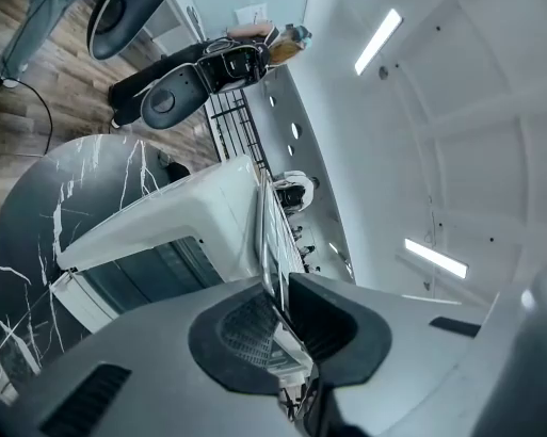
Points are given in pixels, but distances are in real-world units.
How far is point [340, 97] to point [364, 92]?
0.52 m.
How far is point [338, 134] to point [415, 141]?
1.52 m.
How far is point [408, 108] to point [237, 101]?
3.48 m.
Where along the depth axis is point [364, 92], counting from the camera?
2.39 m.
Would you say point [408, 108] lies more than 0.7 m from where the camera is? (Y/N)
Y.
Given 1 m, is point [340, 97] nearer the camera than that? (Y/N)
N.
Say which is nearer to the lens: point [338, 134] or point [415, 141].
Point [415, 141].
